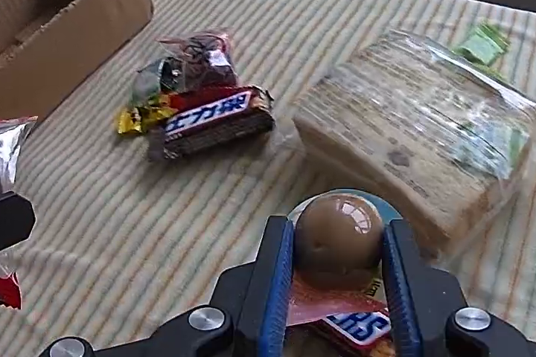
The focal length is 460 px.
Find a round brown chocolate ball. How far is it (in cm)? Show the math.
Position in the image: (339, 228)
Edge pixels: (338, 193), (338, 289)
Size in pixels = 289 − 193 = 96 px
Actual size ≈ 2.6 cm
Depth = focal length × actual size / size in pixels = 460 × 2.6 / 96 = 12.5 cm
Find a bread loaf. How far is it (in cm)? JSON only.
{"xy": [406, 124], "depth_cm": 20.9}
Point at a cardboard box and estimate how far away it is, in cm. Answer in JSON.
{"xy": [59, 16], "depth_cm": 27.4}
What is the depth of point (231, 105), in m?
0.254
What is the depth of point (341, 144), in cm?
21.4
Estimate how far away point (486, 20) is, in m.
0.312
